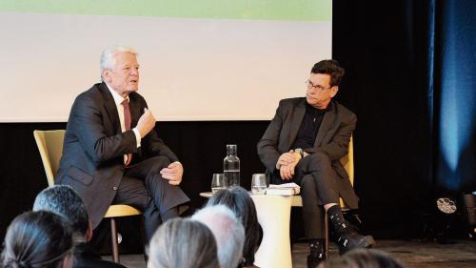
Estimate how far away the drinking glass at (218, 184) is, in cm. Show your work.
Edges: (214, 173), (214, 193)
Real size ≈ 10.8 cm
Size in the image = 193 - 173 = 20 px
Focal length ≈ 1200 px
Depth = focal length * real size / size in the image = 1200 * 10.8 / 20 = 648.0 cm
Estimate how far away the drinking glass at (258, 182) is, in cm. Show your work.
Edges: (259, 173), (259, 194)
Real size ≈ 11.1 cm
Size in the image = 194 - 173 = 21 px
Depth = focal length * real size / size in the image = 1200 * 11.1 / 21 = 634.3 cm
